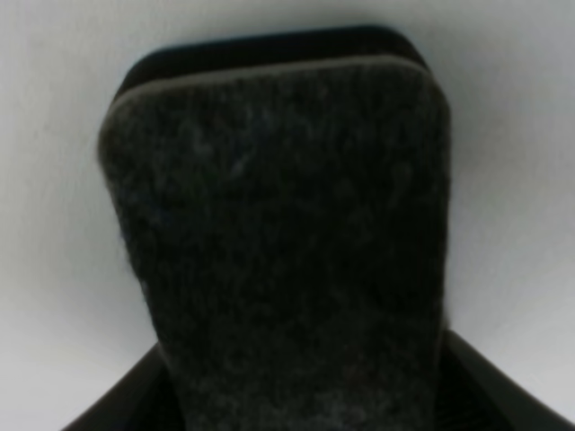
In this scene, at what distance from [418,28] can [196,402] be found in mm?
76

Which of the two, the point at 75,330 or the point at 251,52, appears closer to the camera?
the point at 251,52

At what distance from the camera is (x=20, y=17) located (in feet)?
0.289

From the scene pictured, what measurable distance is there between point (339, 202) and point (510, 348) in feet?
0.262

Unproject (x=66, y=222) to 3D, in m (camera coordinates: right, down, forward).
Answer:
(-0.045, 0.002, 0.114)

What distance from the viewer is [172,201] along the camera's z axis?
83 millimetres

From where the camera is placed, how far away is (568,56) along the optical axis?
94mm

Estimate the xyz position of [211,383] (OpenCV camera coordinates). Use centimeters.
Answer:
(-1.3, 3.0, 9.8)

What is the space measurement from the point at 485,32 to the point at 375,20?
0.060 ft

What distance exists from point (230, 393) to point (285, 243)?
3.2 cm

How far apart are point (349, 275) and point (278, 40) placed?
1.59 inches

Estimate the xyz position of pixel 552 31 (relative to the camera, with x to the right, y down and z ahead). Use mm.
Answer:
(44, -30, 91)

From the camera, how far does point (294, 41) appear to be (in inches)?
3.55

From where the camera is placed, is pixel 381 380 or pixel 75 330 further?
pixel 75 330

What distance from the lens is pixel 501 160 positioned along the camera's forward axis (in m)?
0.106

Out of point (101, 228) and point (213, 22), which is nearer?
point (213, 22)

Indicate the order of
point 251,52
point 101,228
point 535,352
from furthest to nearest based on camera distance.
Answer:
point 535,352 → point 101,228 → point 251,52

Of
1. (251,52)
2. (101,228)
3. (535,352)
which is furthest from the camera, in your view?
(535,352)

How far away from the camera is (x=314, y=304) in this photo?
0.091 meters

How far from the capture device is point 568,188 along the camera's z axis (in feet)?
0.360

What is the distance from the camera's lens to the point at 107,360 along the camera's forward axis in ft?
0.457

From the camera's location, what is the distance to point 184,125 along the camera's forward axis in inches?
3.08

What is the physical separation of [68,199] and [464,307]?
9.1 cm
